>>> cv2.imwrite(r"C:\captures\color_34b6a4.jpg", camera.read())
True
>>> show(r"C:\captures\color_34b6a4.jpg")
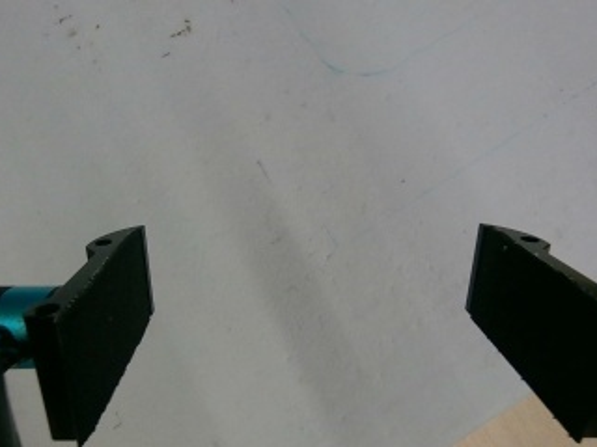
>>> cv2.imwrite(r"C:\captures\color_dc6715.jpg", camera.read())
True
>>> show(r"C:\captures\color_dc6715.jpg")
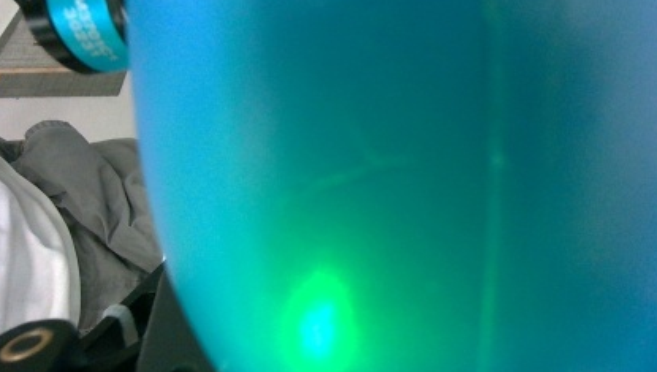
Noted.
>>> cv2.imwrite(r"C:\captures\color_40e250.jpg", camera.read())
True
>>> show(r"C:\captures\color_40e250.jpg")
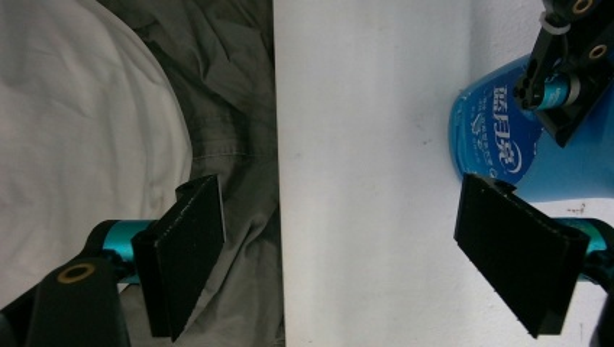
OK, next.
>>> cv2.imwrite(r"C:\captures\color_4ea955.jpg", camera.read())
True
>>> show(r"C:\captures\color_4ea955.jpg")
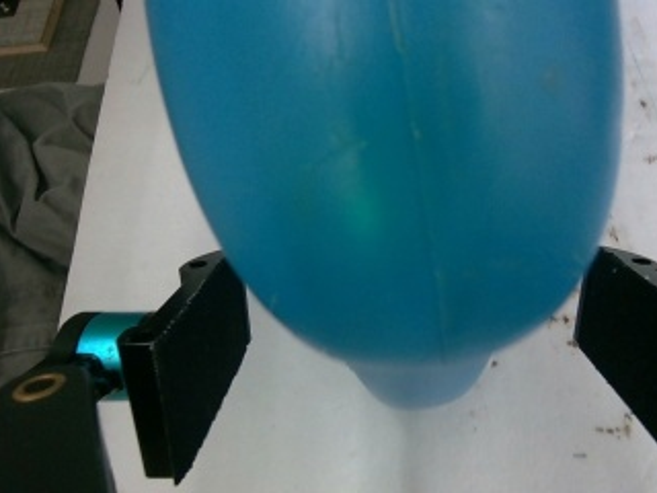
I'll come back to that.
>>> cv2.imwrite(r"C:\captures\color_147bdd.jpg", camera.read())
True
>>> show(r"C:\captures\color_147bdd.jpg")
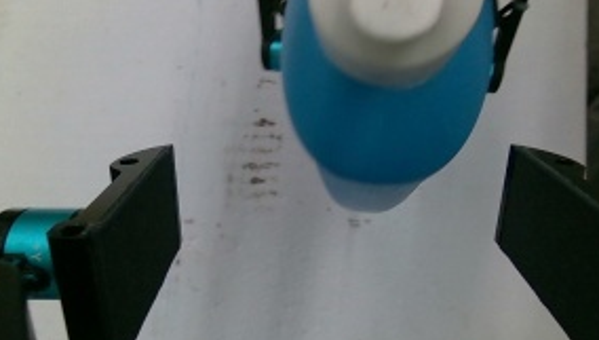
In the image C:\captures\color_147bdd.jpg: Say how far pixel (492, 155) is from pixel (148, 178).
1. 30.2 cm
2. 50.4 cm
1.
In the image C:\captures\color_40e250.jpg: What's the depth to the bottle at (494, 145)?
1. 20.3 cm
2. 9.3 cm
1.
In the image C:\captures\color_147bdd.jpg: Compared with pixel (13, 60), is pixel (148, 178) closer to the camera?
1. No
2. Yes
2.
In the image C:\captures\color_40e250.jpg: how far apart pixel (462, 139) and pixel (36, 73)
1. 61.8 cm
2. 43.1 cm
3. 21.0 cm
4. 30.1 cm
4.
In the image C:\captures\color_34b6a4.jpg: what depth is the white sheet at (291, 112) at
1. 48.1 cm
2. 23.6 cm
2.
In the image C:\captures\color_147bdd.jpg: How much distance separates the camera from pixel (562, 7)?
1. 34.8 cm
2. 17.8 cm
1.
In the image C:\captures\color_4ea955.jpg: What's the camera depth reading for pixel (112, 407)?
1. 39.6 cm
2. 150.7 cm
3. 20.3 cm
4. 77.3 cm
3.
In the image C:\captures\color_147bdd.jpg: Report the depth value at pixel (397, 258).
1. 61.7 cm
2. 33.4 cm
2.
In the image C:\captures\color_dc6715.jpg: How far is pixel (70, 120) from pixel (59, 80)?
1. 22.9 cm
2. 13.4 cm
1.
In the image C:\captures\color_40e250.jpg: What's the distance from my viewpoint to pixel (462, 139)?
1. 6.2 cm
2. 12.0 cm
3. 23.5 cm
3.
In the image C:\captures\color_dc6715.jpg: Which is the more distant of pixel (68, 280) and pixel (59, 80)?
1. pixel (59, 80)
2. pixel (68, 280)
1.
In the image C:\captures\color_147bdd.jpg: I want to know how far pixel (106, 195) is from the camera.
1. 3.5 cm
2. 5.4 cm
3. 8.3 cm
3.
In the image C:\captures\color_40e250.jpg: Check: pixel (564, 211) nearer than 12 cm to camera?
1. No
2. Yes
1.
